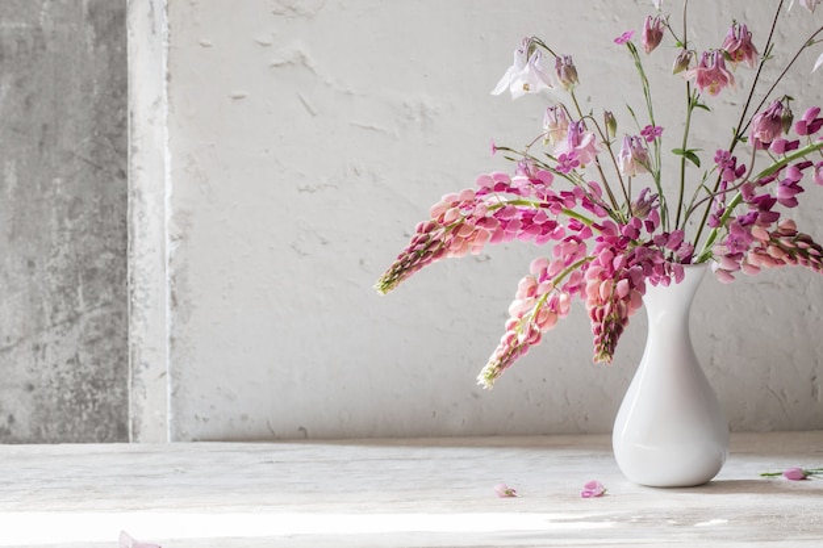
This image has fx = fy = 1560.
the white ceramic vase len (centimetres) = 20
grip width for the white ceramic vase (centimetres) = 8
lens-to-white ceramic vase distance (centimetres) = 138
